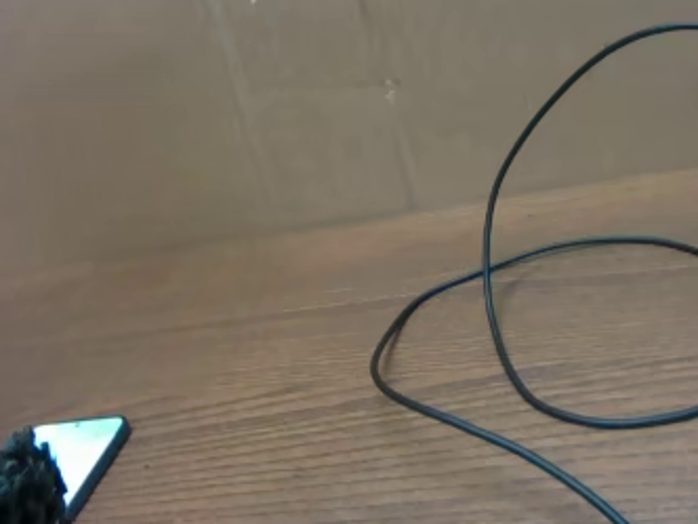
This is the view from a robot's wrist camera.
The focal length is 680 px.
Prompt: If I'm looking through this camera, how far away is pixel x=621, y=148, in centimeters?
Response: Estimated at 57 cm.

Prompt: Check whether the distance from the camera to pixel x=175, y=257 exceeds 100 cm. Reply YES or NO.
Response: NO

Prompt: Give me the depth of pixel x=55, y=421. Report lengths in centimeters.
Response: The camera is 51 cm from pixel x=55, y=421.

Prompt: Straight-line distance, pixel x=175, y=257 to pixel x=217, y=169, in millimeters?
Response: ~107 mm

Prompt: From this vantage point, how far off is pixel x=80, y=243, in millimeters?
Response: Roughly 793 mm from the viewpoint.

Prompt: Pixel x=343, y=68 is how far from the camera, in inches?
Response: Close to 24 in.

